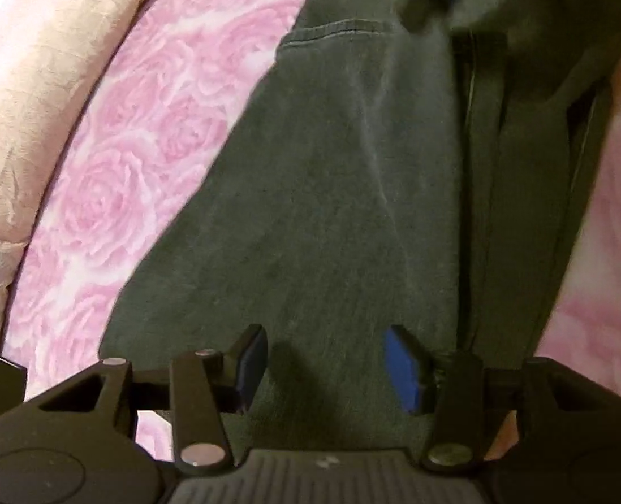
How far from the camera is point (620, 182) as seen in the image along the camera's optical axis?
17.9cm

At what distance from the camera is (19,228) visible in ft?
1.283

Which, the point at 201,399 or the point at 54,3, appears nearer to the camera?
the point at 201,399

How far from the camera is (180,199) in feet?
1.077

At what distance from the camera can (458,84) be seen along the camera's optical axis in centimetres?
20.1

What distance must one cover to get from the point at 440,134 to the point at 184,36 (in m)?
0.358

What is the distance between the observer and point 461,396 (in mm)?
82

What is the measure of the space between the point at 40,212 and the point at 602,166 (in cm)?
53.7

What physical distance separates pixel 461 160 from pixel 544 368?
0.124 m

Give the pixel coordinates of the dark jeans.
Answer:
(364, 165)

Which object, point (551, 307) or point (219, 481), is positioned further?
point (551, 307)

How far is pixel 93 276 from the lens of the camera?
346 millimetres

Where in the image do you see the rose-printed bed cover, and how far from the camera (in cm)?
[155, 114], 38.6 cm

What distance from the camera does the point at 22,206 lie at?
1.294 feet

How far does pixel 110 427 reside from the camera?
0.066m

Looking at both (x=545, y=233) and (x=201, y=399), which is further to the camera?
(x=545, y=233)

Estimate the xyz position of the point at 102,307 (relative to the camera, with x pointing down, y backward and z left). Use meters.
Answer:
(0.048, -0.327, 0.178)

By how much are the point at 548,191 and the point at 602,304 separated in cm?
6.4

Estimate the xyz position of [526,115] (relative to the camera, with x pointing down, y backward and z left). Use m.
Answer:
(-0.072, -0.192, -0.113)
